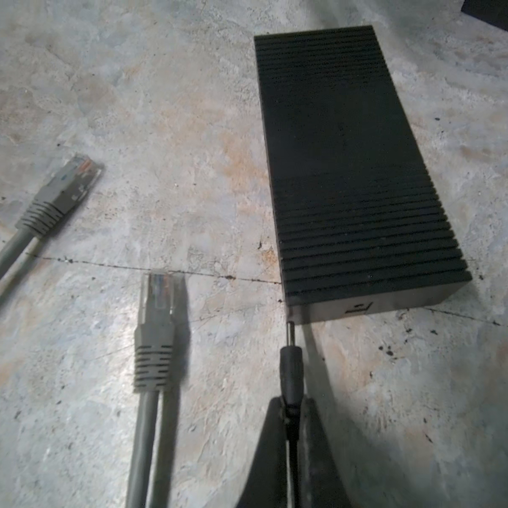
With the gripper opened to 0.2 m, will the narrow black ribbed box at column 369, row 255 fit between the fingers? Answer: Yes.
